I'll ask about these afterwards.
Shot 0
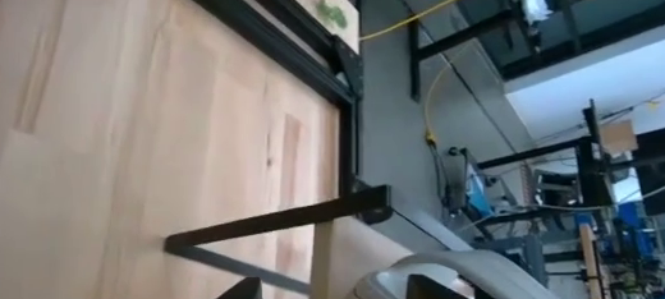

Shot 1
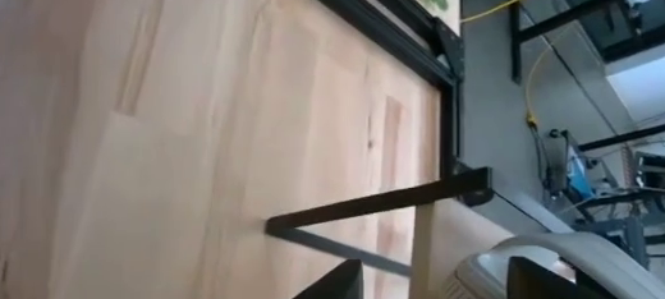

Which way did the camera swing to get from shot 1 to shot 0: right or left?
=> right
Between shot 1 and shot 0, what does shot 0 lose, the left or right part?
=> left
